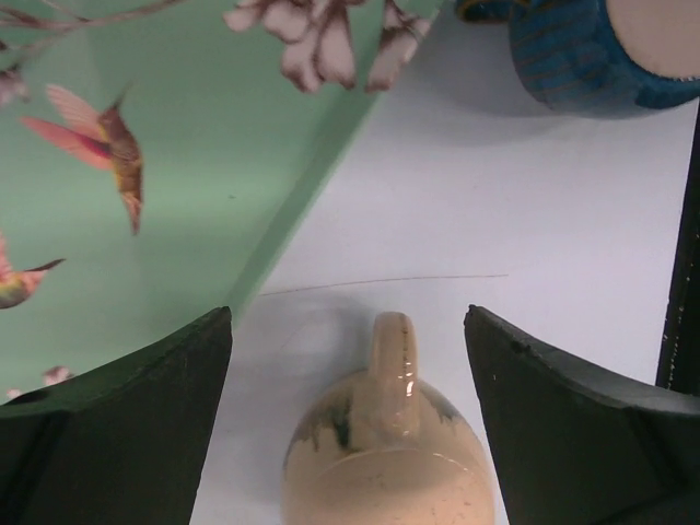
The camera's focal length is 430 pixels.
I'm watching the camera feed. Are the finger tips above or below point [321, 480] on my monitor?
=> In the photo, the finger tips are above point [321, 480].
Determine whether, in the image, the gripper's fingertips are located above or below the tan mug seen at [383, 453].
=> In the image, the gripper's fingertips are above the tan mug seen at [383, 453].
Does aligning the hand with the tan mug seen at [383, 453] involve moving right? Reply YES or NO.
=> YES
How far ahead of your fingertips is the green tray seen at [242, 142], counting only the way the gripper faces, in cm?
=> Approximately 8.9 cm.
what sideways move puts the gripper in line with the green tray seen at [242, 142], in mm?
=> Roughly 50 mm to the left.
